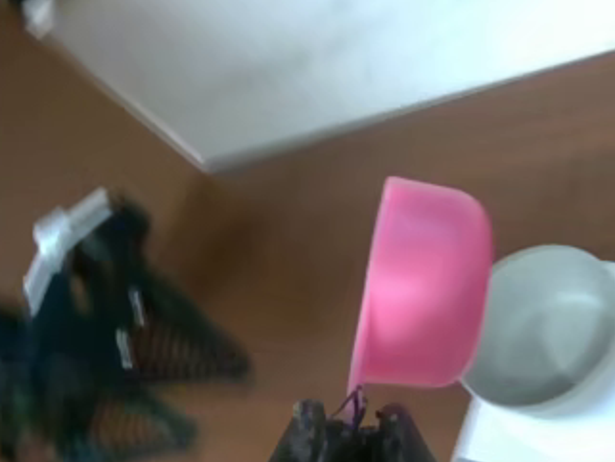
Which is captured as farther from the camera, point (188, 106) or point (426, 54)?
point (188, 106)

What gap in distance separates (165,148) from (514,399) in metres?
0.90

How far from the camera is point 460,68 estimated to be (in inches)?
29.56

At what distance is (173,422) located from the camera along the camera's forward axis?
1.212ft

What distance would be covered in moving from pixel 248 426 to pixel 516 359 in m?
0.32

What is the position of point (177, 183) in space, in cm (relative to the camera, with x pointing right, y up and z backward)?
(-23.7, 8.9, -117.2)

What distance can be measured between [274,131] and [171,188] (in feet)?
0.81

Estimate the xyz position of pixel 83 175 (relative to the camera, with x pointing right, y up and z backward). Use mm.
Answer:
(-365, 92, -1055)

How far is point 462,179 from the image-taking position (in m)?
0.66

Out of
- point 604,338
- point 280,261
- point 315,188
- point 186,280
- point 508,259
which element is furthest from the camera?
point 186,280

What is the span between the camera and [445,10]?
2.262 ft

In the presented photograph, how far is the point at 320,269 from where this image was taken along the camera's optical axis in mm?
736

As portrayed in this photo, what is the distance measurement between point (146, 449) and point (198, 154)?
896 mm

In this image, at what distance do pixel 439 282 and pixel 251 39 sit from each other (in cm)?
81.6

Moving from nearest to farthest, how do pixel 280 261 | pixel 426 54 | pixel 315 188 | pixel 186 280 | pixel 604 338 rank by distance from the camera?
pixel 604 338
pixel 426 54
pixel 280 261
pixel 315 188
pixel 186 280

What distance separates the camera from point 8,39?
3.276 feet

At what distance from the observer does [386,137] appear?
821 mm

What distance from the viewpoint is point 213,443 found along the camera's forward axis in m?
0.67

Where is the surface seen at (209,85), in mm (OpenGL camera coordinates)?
(-154, 233, -1003)

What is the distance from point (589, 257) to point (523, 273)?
0.06 metres

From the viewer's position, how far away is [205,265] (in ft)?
3.07

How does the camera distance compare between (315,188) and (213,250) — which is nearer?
(315,188)
